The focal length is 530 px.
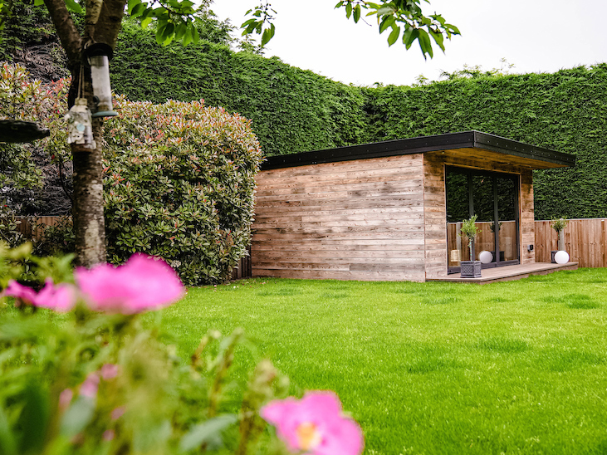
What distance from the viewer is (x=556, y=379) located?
3.23 m

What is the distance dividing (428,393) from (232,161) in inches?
244

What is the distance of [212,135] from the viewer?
8183 mm

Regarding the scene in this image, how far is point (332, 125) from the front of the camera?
13158 millimetres

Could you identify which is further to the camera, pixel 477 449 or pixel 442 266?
pixel 442 266

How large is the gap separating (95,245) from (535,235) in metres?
12.2

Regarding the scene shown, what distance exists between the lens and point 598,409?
272cm

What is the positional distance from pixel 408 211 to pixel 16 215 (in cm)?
601

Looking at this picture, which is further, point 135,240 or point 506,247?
point 506,247

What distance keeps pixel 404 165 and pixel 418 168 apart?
0.91 feet

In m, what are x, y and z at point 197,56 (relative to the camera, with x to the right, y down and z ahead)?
(-2.10, -3.41, 10.47)

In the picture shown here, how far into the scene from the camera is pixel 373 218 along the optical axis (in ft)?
31.3

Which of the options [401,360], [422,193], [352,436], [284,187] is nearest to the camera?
[352,436]

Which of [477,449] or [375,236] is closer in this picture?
[477,449]

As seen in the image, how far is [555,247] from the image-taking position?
12289 mm

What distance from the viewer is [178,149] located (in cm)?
790

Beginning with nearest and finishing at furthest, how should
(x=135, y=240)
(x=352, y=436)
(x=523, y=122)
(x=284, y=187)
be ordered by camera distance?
(x=352, y=436) → (x=135, y=240) → (x=284, y=187) → (x=523, y=122)

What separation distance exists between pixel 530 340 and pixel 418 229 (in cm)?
496

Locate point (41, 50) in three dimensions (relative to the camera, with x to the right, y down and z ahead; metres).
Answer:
(-4.29, -2.93, 8.76)

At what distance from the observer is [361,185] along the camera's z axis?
378 inches

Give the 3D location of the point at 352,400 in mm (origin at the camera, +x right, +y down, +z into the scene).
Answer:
(275, 952, 2921)

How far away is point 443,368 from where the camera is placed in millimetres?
3540

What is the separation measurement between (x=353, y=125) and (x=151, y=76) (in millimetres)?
5718
